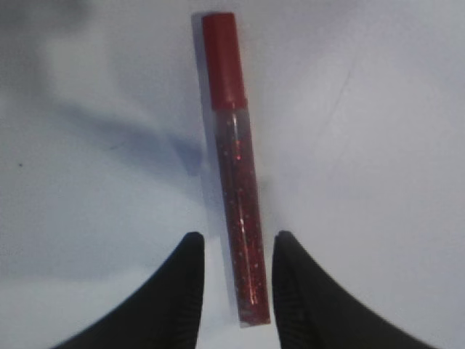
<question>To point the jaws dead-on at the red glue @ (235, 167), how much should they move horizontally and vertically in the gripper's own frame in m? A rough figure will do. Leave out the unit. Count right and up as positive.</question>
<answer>(+0.00, +0.02)</answer>
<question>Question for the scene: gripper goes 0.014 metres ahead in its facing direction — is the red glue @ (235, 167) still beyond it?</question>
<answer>yes</answer>
